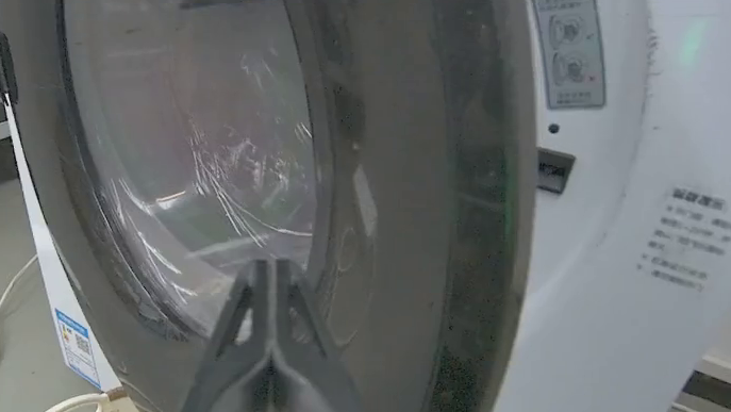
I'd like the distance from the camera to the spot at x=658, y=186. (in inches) Its depth is about 10.4 in.
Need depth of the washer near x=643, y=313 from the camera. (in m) Estimated at 0.287 m.
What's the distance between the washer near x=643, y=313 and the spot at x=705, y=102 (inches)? I'd say 4.1 in.
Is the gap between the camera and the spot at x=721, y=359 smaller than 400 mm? no
